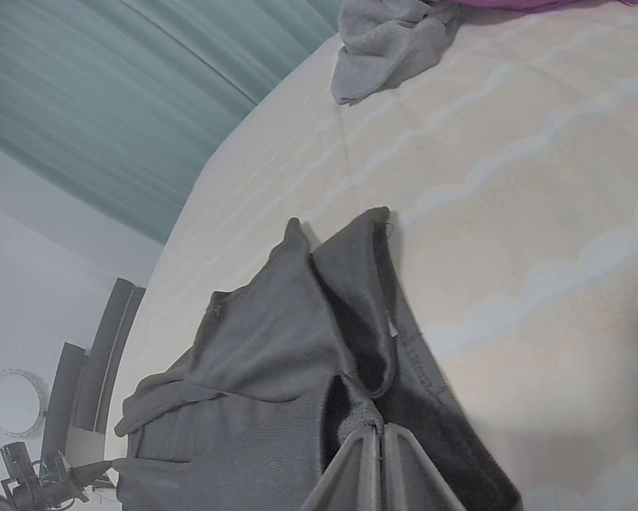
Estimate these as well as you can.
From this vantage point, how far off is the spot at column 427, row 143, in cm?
Roughly 17.9 cm
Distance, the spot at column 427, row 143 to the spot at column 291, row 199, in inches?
Roughly 6.4 in
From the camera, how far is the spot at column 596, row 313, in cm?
Roughly 6.4 cm
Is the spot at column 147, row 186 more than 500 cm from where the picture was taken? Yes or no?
No
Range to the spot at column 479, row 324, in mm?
Roughly 97 mm
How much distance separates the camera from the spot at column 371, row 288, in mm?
Roughly 132 mm
